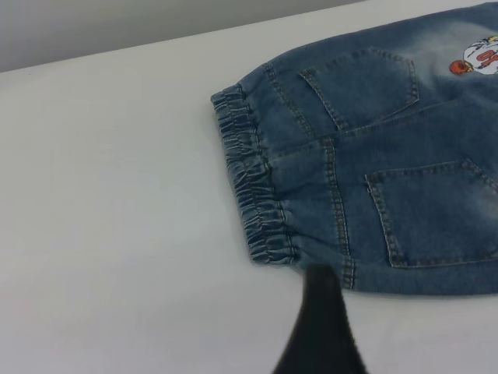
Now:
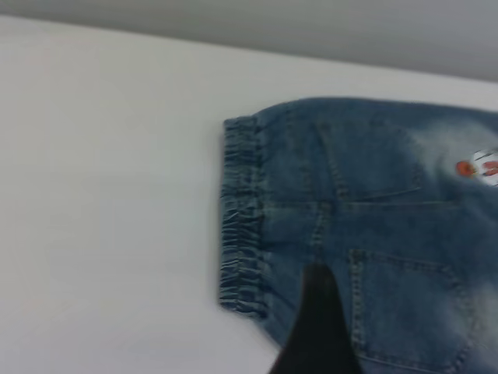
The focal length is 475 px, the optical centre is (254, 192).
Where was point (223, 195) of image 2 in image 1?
[229, 164]
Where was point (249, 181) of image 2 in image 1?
[250, 143]
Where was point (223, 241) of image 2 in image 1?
[240, 203]
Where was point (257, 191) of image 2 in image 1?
[260, 150]
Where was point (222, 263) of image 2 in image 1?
[245, 222]
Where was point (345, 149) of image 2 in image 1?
[334, 87]
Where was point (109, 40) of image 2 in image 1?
[88, 64]
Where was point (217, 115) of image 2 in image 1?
[203, 96]
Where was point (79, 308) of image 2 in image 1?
[125, 301]
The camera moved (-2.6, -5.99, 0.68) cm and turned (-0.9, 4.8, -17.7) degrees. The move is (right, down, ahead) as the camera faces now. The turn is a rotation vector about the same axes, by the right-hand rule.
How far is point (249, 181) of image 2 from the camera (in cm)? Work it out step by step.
In image 1: (250, 143)
Lens distortion: small
With the camera's turn undone = (250, 143) rotated by (0.9, -4.8, 17.7) degrees = (227, 130)
Parallax in y = 130 - 181 = -51 px
Pixels from centre = 130 - 192 = -62 px
Depth = (focal length · move down - pixels from centre · move ahead) / parallax = (475 · (-5.99) - (-62) · 0.68) / (-51) = (-2845.25 - (-42.16)) / (-51) = -2803.09 / (-51) = 55.0 cm
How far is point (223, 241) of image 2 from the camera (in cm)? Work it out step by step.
In image 1: (240, 203)
Lens distortion: small
With the camera's turn undone = (240, 203) rotated by (0.9, -4.8, 17.7) degrees = (199, 185)
Parallax in y = 185 - 241 = -56 px
Pixels from centre = 185 - 192 = -7 px
Depth = (focal length · move down - pixels from centre · move ahead) / parallax = (475 · (-5.99) - (-7) · 0.68) / (-56) = (-2845.25 - (-4.76)) / (-56) = -2840.49 / (-56) = 50.7 cm
